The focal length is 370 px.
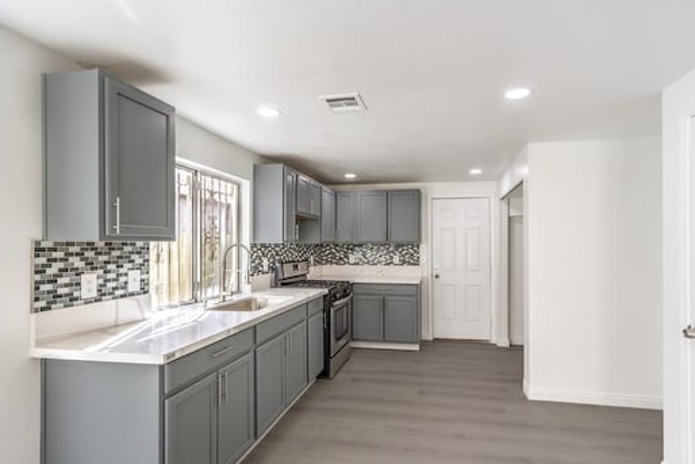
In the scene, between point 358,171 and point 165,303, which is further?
point 358,171

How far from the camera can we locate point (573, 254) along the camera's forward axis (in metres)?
3.08

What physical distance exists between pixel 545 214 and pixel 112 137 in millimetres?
3123

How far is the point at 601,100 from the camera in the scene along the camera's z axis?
7.37 ft

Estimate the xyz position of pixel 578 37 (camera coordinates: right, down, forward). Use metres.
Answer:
(0.99, -0.83, 1.57)

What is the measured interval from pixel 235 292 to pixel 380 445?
1.87m

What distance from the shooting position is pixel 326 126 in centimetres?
287

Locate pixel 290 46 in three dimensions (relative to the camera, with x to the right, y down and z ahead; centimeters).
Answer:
(-25, -83, 175)

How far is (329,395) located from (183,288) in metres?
1.58

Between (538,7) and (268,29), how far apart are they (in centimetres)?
106

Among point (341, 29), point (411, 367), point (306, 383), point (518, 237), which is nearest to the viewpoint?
point (341, 29)

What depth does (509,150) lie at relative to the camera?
137 inches

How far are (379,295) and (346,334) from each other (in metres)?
0.75

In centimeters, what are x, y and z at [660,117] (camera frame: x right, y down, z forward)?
(221, -80, 249)

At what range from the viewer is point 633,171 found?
118 inches

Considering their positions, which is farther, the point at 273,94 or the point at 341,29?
the point at 273,94

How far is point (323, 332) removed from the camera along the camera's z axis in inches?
148

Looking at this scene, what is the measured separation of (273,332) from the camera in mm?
2673

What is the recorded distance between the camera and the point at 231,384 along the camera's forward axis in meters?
2.12

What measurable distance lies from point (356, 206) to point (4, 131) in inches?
154

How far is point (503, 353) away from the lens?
4528 millimetres

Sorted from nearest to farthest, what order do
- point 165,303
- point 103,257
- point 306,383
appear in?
point 103,257
point 165,303
point 306,383

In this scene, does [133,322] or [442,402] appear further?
[442,402]
